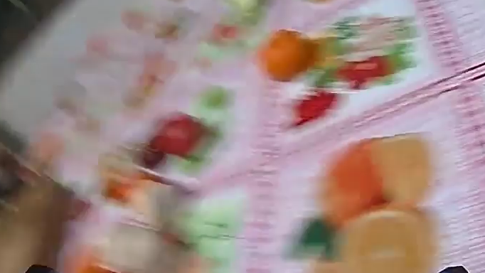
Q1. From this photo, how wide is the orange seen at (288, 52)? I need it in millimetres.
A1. Approximately 38 mm.

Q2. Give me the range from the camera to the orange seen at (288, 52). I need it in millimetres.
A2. Approximately 297 mm.

